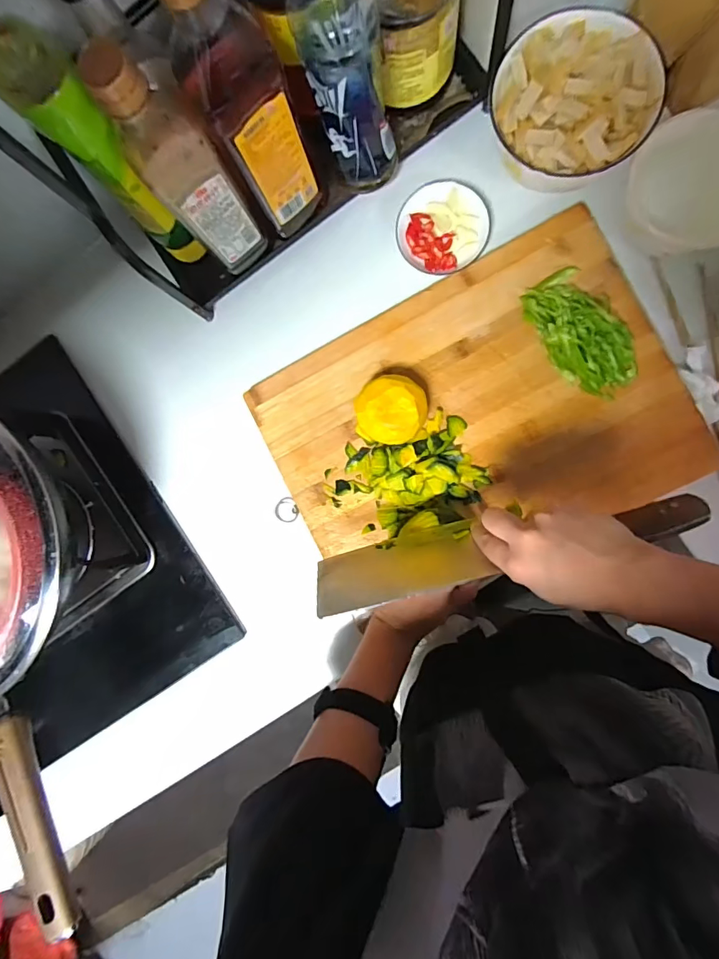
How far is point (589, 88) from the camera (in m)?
0.391
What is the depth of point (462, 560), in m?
0.378
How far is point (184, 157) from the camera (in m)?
0.364
